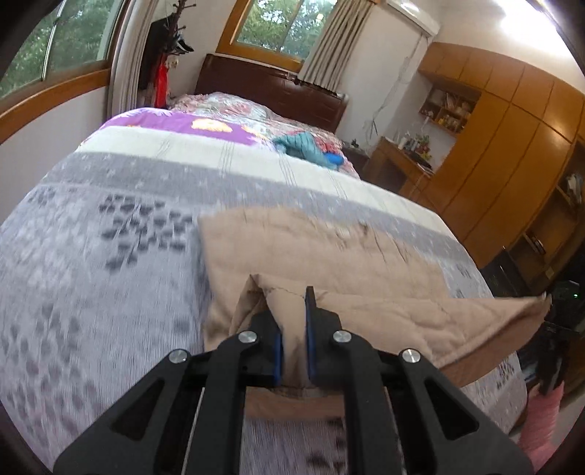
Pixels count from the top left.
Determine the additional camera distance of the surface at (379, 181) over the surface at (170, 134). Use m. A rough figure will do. 2.2 m.
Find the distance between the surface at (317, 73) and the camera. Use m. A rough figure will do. 2.1 m.
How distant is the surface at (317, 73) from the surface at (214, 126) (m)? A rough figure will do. 2.0 m.
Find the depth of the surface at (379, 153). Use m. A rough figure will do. 2.8 m.
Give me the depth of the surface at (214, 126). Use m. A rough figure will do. 0.9 m.
